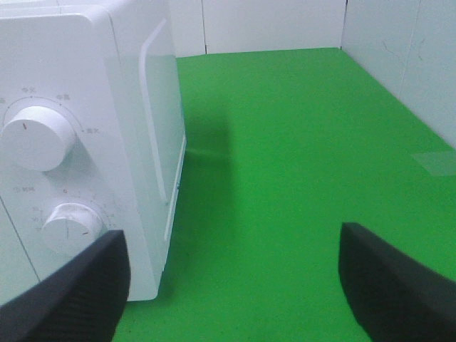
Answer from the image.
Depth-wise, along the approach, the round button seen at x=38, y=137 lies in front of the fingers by 10.2 centimeters.
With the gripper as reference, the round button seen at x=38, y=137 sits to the left.
